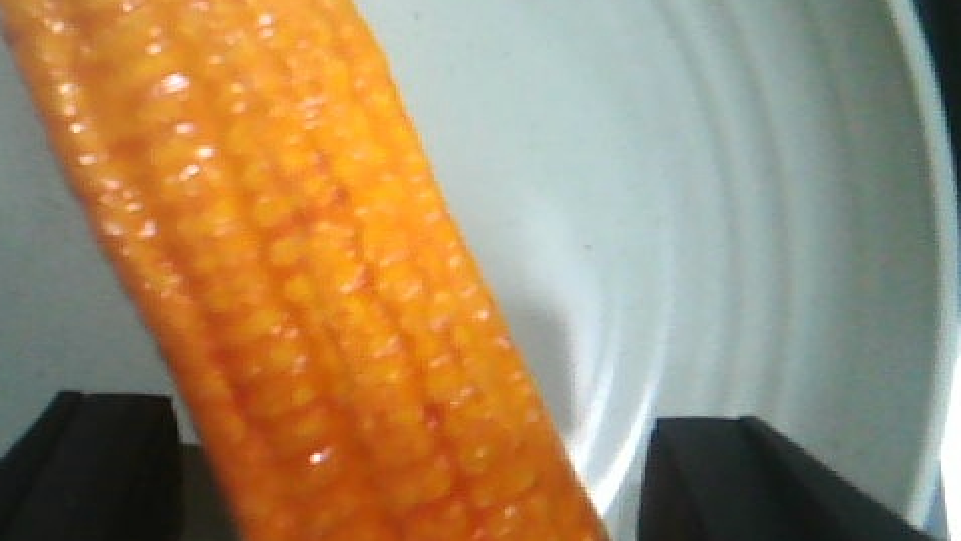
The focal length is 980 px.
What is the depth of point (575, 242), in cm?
14.7
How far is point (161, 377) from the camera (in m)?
0.137
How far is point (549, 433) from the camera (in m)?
0.109
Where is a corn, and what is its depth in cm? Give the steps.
Location: (238, 143)
Endpoints: (161, 349), (450, 215)
Size in pixels = sqrt((450 - 161)^2 + (349 - 215)^2) = 319 px
Physical size: about 3.4 cm
Distance = focal length * physical size / size in pixels = 980 * 3.4 / 319 = 10.4 cm
